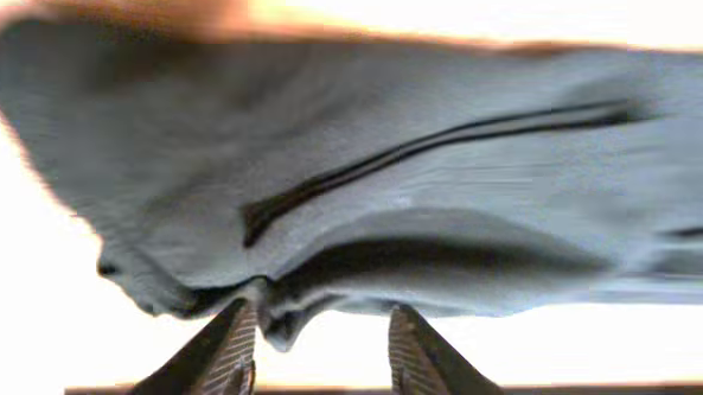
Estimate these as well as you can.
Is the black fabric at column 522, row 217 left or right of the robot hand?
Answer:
Right
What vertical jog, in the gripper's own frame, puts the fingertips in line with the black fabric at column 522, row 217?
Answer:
Down: 3.6 centimetres
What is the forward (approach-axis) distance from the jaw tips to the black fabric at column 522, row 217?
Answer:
Approximately 10.7 centimetres
